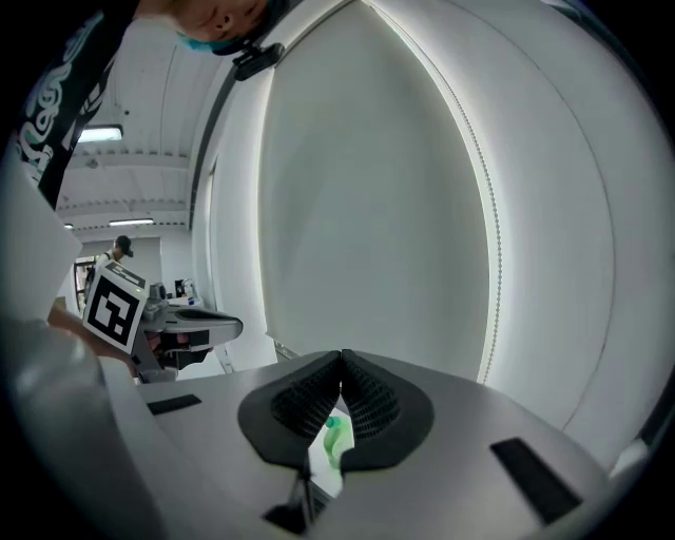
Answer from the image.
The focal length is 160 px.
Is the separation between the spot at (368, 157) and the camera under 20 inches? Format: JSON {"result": true}
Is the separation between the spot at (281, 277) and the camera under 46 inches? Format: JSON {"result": true}
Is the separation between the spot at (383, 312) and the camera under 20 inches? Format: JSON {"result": true}
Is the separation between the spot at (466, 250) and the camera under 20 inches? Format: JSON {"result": true}
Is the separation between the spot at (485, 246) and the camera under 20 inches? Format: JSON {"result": true}
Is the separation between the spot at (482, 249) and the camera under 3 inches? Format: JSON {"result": false}
